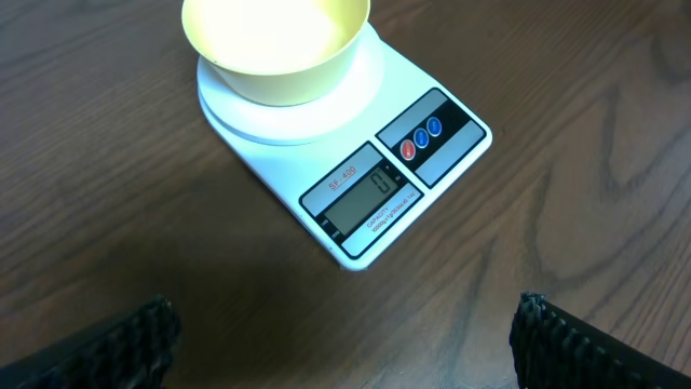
Image vertical correction to aim the fingers at the little pale yellow-green bowl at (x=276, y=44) ... up
L/R offset from the fingertips to the little pale yellow-green bowl ... left: 0.051m
forward distance from the fingertips along the gripper's pointing direction to the little pale yellow-green bowl ... 0.203m
the white scale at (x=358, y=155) depth along approach from the fingertips ... 0.162m
